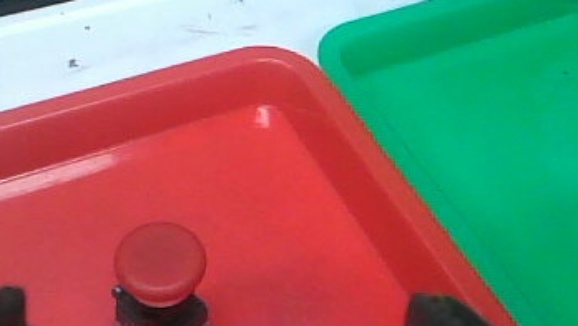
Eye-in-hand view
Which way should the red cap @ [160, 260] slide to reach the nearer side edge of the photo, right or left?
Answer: left
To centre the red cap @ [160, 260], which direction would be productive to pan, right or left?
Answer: left
